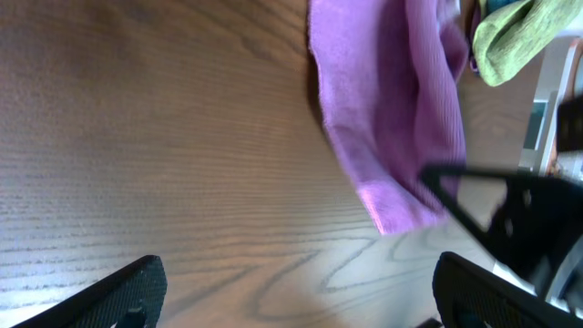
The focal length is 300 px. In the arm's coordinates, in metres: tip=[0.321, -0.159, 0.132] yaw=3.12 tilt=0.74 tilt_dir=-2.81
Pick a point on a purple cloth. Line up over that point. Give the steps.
Purple cloth: at (389, 46)
Going straight down, the gripper lands at: (155, 178)
Error right in the image ≈ 0.245 m
Error up in the image ≈ 0.110 m
Image right, in the arm's axes = (cos(yaw), sin(yaw)) = (cos(3.12), sin(3.12)) = (-1.000, 0.022)
Image up, in the arm's axes = (-sin(yaw), cos(yaw)) = (-0.022, -1.000)
Move = error right × image right + error up × image up = 0.245 × (-1.000, 0.022) + 0.110 × (-0.022, -1.000) = (-0.247, -0.105) m
Target = tip + move = (0.321, -0.159) + (-0.247, -0.105) = (0.074, -0.264) m
Length of the move = √((-0.247)² + (-0.105)²) = 0.268 m
Lined up before the move (within 0.02 m)? 0.268 ≥ 0.02, so no
